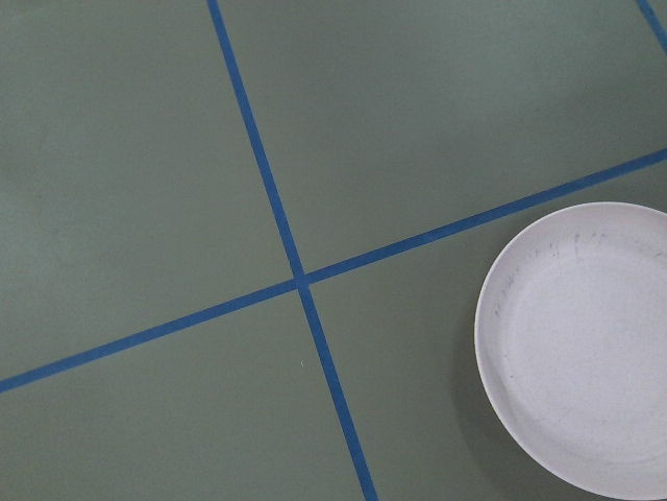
From where this photo was taken, how far away is the spot at x=494, y=191 in centimetres? A rough figure will do. Answer: roughly 44 cm
How far does the spot at x=114, y=33 lie from the point of view of this shot in centimetres? A rough figure will do. Answer: roughly 49 cm
How far from the camera would you say the spot at x=441, y=99 is in centimetres? A rough figure will do. Answer: roughly 46 cm
